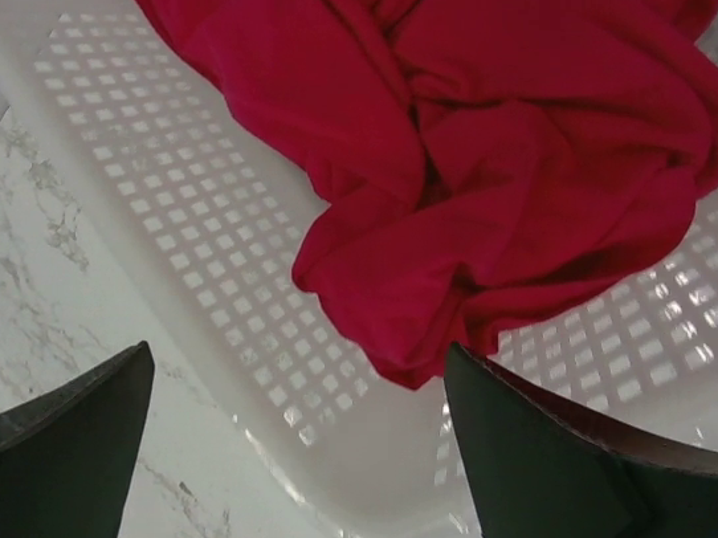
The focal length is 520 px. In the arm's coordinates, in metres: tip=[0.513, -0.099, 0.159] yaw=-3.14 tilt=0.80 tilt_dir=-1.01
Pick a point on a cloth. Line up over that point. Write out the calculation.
Cloth: at (510, 131)
Going straight down, the gripper lands at: (380, 305)
Offset right in the image ≈ 0.043 m
Offset up in the image ≈ 0.068 m
Image right, in the arm's axes = (cos(yaw), sin(yaw)) = (cos(-3.14), sin(-3.14)) = (-1.000, -0.002)
Image up, in the arm's axes = (-sin(yaw), cos(yaw)) = (0.002, -1.000)
Move = offset right × image right + offset up × image up = 0.043 × (-1.000, -0.002) + 0.068 × (0.002, -1.000) = (-0.043, -0.068) m
Target = tip + move = (0.513, -0.099) + (-0.043, -0.068) = (0.470, -0.167) m
Length of the move = √((-0.043)² + (-0.068)²) = 0.080 m
Lined up already (within 0.02 m)? 0.080 ≥ 0.02, so no
